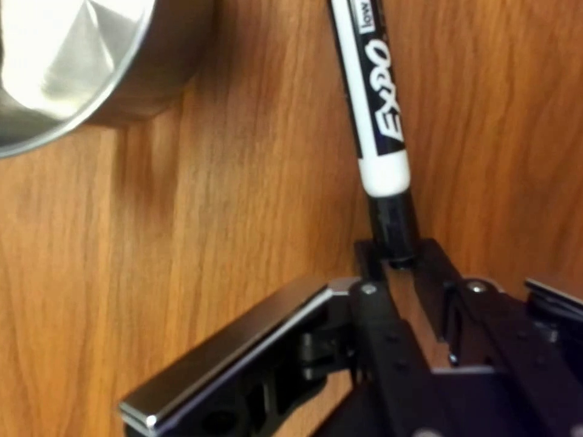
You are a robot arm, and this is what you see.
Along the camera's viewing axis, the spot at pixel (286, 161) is 165 millimeters out.
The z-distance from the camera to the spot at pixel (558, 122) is 154 millimeters.
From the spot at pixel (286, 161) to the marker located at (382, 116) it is 42 millimeters.
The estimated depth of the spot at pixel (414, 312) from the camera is 116 millimeters.
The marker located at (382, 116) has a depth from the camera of 138 millimeters.
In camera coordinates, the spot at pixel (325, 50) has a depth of 155 millimeters.
